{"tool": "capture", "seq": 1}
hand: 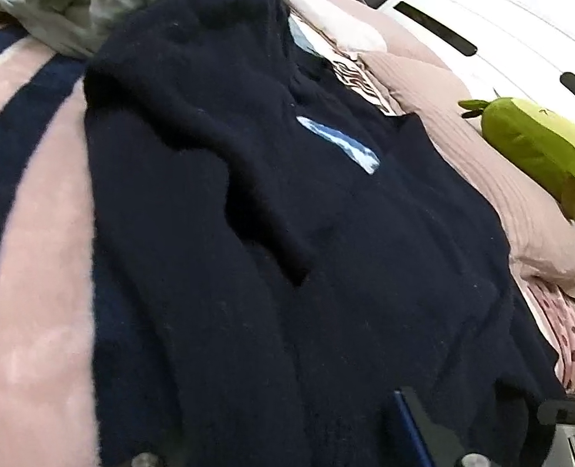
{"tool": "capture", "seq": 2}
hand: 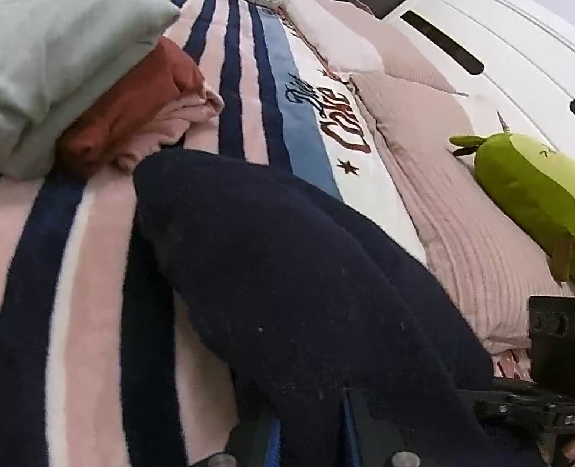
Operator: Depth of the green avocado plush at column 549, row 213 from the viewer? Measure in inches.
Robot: 17.6
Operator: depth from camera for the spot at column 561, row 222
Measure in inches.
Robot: 17.0
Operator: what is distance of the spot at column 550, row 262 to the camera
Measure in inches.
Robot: 17.7
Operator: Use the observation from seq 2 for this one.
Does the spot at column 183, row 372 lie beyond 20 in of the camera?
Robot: nope
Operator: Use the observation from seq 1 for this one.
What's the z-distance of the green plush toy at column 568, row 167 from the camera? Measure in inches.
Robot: 18.5
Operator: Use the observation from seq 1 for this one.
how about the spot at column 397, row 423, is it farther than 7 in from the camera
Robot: nope
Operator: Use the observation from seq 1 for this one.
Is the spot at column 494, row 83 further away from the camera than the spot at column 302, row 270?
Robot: yep
